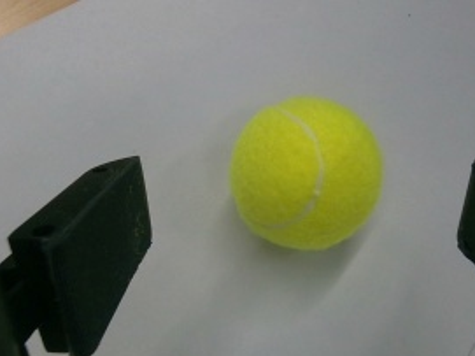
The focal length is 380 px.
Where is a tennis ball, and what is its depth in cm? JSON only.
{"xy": [307, 162], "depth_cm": 13.8}
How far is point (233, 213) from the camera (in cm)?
19.1
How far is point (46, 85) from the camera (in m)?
0.206
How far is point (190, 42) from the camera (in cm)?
23.6
